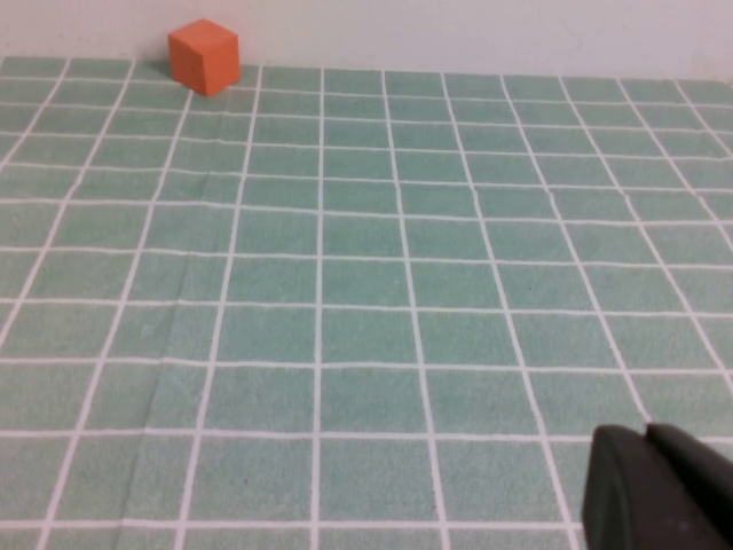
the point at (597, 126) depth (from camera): 0.53 metres.
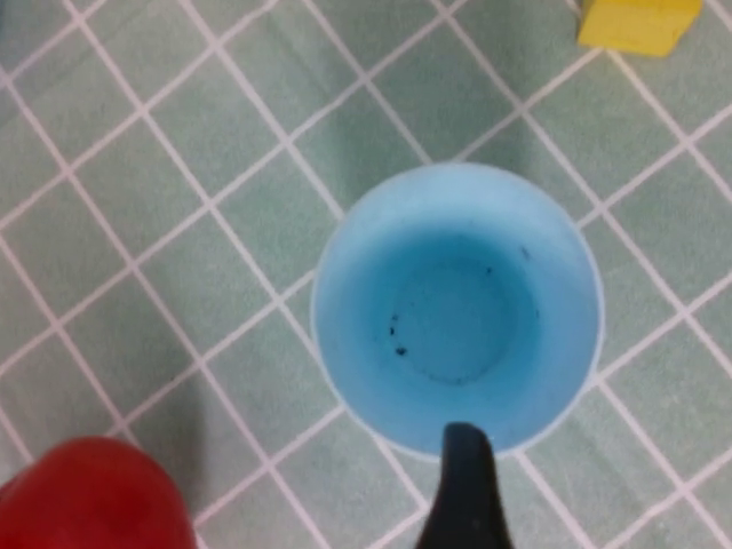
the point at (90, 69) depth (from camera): 0.31 metres.
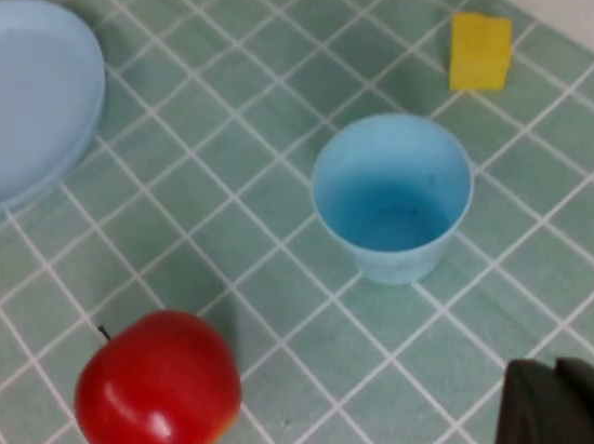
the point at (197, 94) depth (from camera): 0.47 metres.
